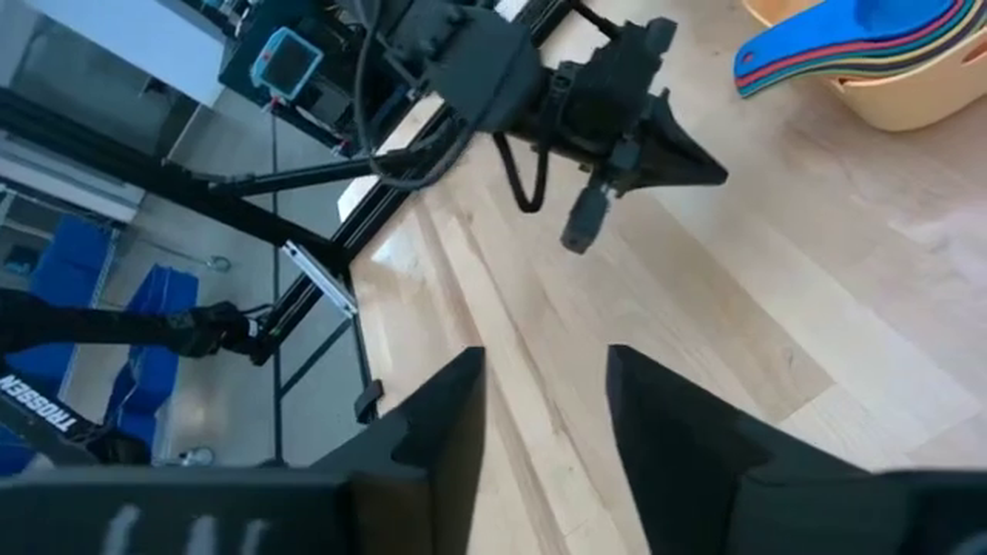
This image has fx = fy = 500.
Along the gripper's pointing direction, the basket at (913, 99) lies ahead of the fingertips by 0.218 m.
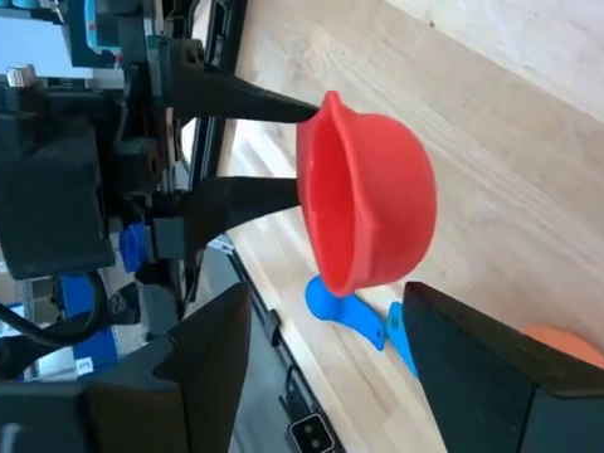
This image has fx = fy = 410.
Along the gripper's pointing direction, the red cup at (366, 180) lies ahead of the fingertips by 0.009 m.
